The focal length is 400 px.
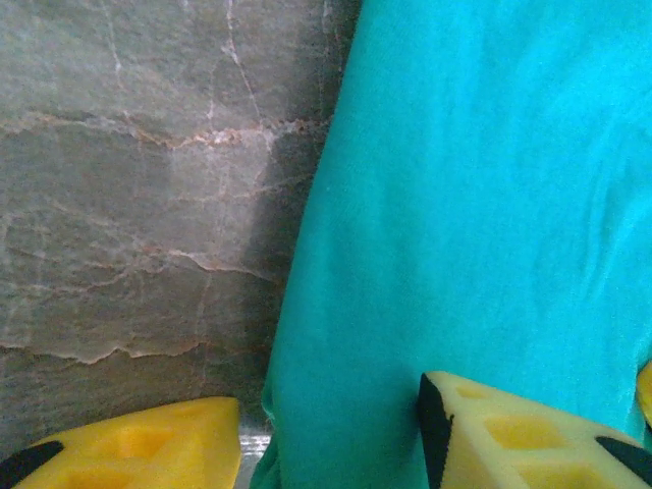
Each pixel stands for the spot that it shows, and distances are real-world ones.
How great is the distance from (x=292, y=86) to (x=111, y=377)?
2.76 inches

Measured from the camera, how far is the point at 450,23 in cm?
9.9

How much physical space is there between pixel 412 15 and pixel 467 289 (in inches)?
2.92

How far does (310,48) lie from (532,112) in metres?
0.074

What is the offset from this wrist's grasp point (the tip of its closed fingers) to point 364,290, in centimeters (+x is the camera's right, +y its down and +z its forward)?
(1.0, -2.3, 0.6)

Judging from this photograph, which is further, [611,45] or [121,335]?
[611,45]

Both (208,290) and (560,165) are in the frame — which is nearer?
(208,290)

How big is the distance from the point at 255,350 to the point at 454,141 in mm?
75

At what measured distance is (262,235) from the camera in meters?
0.088

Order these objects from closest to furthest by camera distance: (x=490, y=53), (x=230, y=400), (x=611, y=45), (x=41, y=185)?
(x=41, y=185), (x=230, y=400), (x=490, y=53), (x=611, y=45)

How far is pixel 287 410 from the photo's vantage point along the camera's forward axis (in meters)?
0.093

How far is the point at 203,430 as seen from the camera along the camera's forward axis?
73 millimetres

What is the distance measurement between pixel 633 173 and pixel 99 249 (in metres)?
0.180

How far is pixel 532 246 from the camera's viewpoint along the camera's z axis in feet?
0.427

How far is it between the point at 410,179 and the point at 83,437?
0.287 ft

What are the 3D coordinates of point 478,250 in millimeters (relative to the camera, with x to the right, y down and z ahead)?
(47, 1, 118)

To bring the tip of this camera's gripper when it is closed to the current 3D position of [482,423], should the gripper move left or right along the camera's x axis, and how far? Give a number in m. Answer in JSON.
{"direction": "right", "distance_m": 0.027}

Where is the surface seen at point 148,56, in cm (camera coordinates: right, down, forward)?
(-3.1, -3.4, 7.2)

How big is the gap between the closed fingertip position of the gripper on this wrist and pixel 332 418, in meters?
0.009

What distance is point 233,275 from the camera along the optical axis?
8.7cm

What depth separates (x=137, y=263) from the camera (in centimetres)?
7.7

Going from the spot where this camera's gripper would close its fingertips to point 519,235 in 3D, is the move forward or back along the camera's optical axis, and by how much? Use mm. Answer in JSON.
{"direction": "forward", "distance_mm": 32}

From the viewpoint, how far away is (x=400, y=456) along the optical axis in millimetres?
104

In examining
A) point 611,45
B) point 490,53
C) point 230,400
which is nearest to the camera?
point 230,400

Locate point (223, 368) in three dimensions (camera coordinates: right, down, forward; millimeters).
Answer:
(-22, 27, 89)

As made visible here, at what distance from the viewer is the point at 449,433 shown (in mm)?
72
